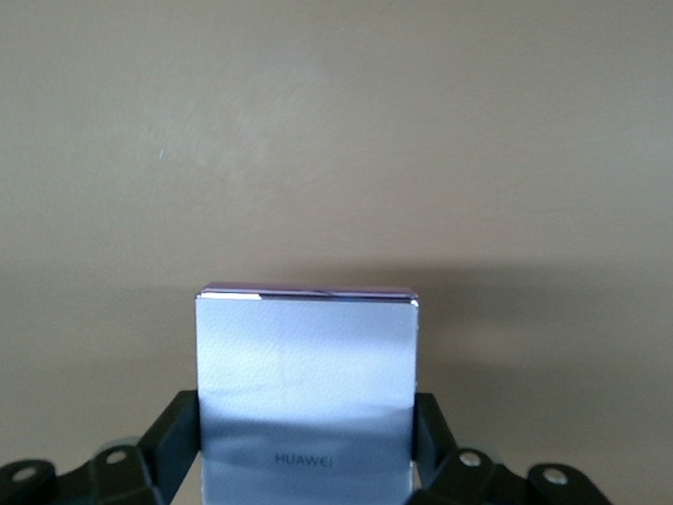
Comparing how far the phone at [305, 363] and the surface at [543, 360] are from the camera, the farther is the surface at [543, 360].
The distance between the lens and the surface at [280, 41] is 8.1 inches.
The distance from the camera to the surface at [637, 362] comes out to 8.5 inches.
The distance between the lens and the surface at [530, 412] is 8.6 inches.
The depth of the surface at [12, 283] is 8.6 inches.
